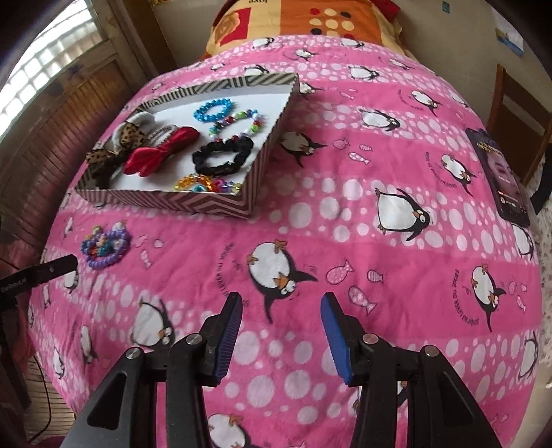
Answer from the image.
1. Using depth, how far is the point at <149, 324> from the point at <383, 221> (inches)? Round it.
9in
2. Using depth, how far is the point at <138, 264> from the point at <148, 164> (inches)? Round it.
4in
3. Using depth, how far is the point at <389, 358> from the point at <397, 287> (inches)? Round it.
3in
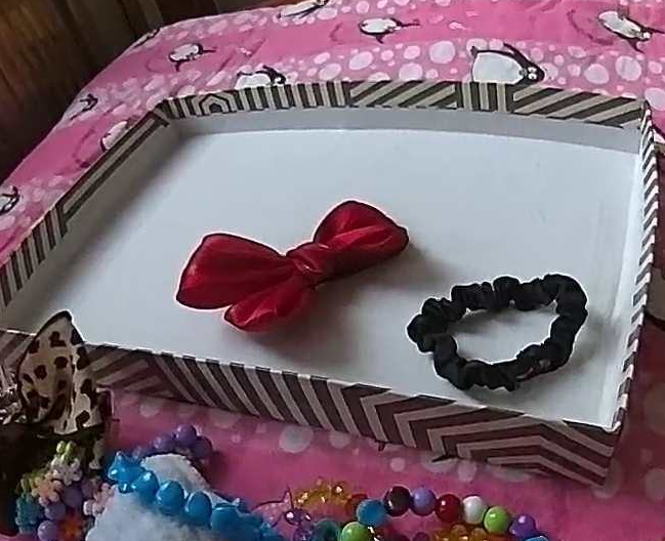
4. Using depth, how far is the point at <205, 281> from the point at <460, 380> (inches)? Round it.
5in
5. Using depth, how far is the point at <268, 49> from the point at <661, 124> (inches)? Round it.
13in
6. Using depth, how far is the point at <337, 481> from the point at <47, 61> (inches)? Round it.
28in
